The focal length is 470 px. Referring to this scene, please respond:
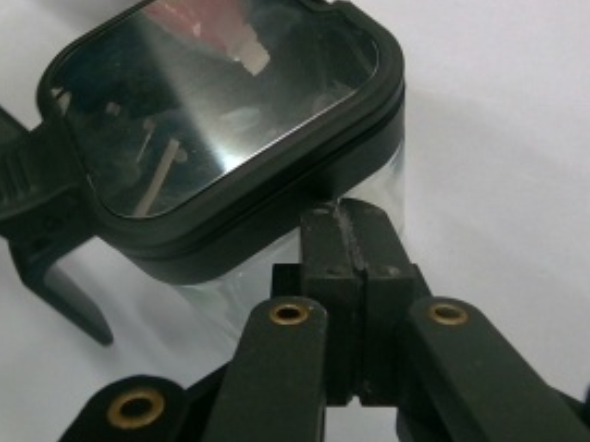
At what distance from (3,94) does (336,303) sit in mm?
265

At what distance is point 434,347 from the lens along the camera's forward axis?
64mm

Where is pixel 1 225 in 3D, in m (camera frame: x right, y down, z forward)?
(-0.069, 0.001, 0.112)

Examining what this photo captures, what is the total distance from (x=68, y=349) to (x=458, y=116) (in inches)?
6.97

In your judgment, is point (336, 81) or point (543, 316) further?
point (543, 316)

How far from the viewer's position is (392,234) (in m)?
0.091

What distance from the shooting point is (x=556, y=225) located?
0.160m

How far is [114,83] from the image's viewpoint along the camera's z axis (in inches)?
4.21

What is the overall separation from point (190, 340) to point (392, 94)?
0.115m

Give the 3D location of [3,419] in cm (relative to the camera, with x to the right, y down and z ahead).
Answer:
(-10.4, 7.0, 16.8)

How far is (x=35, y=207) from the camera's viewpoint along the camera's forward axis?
113mm

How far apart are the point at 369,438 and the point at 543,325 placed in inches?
2.52

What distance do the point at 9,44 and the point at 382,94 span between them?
0.284 metres

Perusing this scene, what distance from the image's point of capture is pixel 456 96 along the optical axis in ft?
0.647

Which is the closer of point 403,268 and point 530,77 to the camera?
point 403,268

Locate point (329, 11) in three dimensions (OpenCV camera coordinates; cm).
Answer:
(0.8, -4.8, 10.7)

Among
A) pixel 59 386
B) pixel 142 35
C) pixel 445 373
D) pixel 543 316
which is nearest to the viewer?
pixel 445 373

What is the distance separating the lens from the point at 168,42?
0.112m

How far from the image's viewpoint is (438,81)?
203mm

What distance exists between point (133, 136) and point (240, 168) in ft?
0.084

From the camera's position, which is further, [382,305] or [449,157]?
[449,157]

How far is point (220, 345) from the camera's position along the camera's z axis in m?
0.165

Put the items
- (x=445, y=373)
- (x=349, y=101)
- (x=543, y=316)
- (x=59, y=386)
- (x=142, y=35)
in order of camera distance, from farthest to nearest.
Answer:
(x=59, y=386)
(x=543, y=316)
(x=142, y=35)
(x=349, y=101)
(x=445, y=373)
